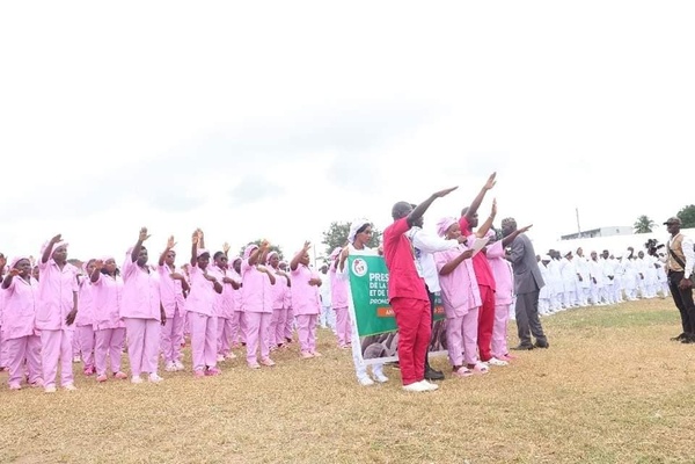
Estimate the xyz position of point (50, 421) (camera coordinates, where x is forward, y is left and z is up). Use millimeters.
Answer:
(5980, 2972, -1895)

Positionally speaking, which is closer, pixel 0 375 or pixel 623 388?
pixel 623 388

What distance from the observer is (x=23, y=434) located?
18.1 ft

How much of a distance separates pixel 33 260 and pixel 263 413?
19.9 ft

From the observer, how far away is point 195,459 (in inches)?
169

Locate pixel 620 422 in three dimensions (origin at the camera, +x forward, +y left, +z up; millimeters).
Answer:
(4613, -2105, -1471)

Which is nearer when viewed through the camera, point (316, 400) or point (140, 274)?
point (316, 400)

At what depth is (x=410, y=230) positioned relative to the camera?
22.0 feet

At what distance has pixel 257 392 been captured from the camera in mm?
6867

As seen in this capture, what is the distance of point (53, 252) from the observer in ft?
26.9

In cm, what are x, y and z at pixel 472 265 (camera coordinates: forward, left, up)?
(771, -161, -43)

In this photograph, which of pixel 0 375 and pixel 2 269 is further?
pixel 0 375

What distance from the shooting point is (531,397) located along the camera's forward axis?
5.60m

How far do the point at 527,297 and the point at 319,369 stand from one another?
352 centimetres

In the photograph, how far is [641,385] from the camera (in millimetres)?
5883

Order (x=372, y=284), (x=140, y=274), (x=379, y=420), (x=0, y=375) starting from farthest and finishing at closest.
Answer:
(x=0, y=375) > (x=140, y=274) > (x=372, y=284) > (x=379, y=420)

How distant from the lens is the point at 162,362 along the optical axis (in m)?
11.4

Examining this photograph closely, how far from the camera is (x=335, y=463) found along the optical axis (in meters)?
4.03

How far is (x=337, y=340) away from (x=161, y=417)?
8136 millimetres

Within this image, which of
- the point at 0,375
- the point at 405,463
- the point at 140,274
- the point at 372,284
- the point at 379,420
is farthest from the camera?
the point at 0,375

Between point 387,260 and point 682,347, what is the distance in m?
4.87

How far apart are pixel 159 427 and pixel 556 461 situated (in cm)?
345

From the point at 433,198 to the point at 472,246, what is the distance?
53.1 inches
